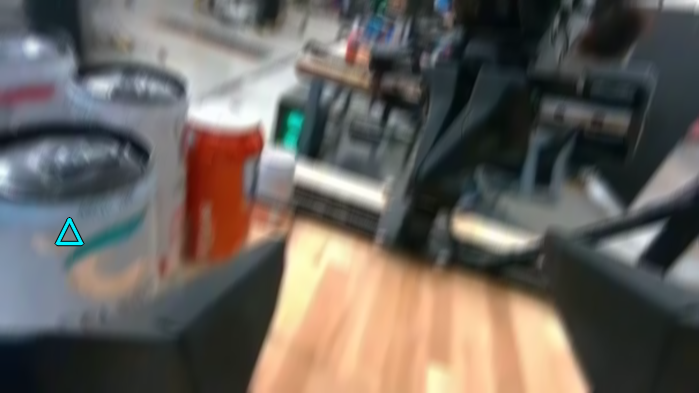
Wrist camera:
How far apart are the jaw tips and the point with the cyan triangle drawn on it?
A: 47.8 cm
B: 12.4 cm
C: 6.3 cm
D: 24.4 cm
B: 12.4 cm

